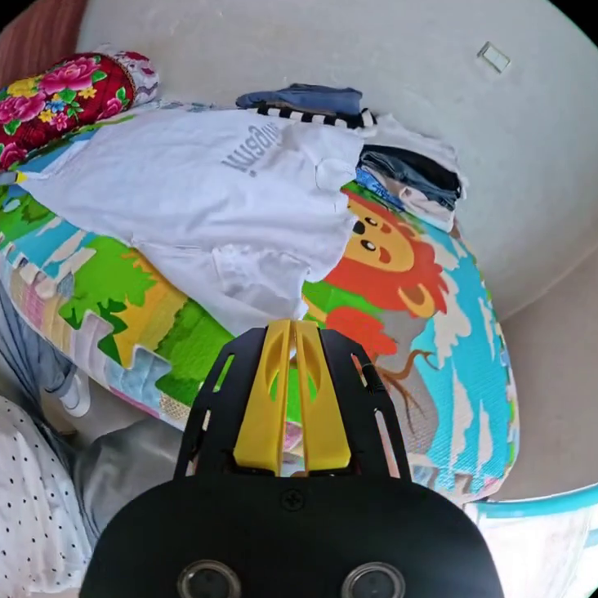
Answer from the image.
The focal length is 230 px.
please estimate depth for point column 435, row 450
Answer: About 17.9 cm
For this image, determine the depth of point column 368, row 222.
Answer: About 40.6 cm
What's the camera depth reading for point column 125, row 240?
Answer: About 21.9 cm
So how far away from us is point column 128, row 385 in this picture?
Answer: About 14.9 cm
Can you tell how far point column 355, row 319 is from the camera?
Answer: About 24.6 cm
